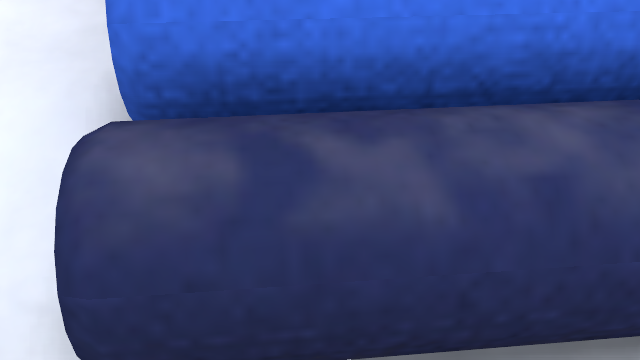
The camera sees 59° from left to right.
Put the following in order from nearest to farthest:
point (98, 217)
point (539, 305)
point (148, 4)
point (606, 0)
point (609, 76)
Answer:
point (98, 217)
point (539, 305)
point (148, 4)
point (606, 0)
point (609, 76)

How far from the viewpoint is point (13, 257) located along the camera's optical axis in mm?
323

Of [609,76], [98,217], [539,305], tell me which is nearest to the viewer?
[98,217]

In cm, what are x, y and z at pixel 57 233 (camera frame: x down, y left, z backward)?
(2.0, 9.9, -21.3)

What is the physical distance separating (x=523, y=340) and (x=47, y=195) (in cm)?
28.7

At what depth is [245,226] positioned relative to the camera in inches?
8.40

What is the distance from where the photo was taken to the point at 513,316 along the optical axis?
0.233 meters

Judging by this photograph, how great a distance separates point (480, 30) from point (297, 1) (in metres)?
0.103

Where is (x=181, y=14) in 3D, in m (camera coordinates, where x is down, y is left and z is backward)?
(-0.087, 0.073, -0.298)

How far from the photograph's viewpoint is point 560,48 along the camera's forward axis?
324mm

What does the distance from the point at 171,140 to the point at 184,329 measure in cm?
7.6

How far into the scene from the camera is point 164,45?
0.302 metres

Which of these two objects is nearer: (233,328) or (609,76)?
(233,328)

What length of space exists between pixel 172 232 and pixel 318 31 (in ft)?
0.490

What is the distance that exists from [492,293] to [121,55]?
0.224 meters

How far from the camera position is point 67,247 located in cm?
21.0

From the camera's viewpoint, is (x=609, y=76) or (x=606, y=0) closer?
(x=606, y=0)

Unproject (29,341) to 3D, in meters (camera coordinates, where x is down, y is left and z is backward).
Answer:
(0.083, 0.149, -0.290)

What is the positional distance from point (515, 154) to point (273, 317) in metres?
0.118

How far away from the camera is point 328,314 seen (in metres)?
0.221

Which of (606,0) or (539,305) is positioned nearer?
(539,305)

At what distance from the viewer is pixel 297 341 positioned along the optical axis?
22.9 cm

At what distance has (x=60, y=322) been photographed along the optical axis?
29.8 cm
